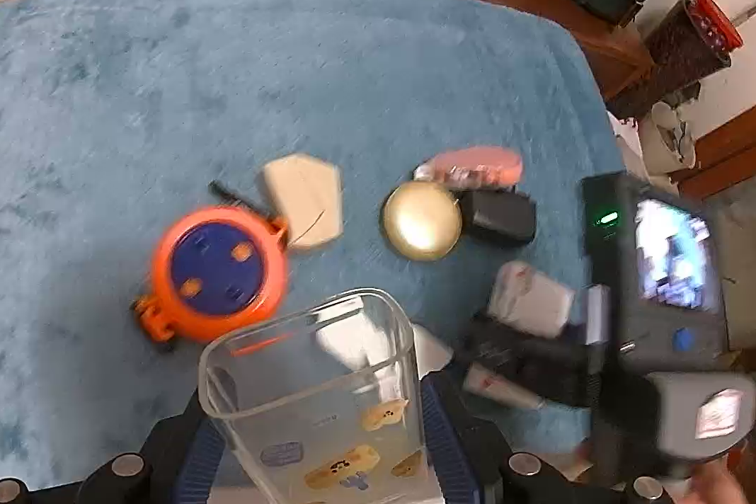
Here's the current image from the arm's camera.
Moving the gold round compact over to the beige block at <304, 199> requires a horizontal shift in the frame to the left.
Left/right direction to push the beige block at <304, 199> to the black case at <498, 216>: right.
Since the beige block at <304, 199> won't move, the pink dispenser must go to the left in the image to meet it.
